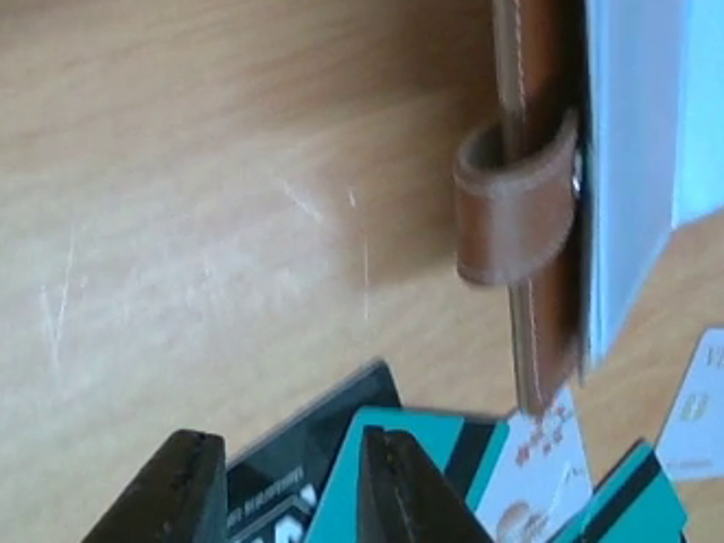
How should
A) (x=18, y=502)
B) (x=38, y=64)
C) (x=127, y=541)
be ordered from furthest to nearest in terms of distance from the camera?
(x=18, y=502)
(x=38, y=64)
(x=127, y=541)

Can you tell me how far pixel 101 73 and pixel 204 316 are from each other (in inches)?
2.09

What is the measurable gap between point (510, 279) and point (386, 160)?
44 millimetres

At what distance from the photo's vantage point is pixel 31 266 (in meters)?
0.14

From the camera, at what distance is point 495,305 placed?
21.4 cm

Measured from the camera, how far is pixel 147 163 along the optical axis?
146 millimetres

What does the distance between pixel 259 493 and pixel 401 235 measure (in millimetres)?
65

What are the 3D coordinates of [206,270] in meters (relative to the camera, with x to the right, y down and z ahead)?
(-0.030, 0.000, 0.162)

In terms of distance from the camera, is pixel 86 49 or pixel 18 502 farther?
pixel 18 502

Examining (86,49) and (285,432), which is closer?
(86,49)

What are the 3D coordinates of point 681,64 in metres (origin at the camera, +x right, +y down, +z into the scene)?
(0.074, -0.048, 0.200)

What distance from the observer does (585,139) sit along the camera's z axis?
0.498 feet

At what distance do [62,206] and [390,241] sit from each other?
72mm

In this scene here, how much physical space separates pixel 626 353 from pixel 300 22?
0.15m

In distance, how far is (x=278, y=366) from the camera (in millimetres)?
182

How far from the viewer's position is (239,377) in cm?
17.7

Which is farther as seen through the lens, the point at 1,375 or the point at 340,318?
the point at 340,318

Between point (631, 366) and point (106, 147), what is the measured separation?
17.4 centimetres

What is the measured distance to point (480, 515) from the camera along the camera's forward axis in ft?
0.79

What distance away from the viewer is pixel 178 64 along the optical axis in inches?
5.59

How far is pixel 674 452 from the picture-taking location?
0.29m

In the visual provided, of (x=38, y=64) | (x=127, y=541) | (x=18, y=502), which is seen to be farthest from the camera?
(x=18, y=502)

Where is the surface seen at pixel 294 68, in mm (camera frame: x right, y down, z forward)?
(-13, -37, 155)
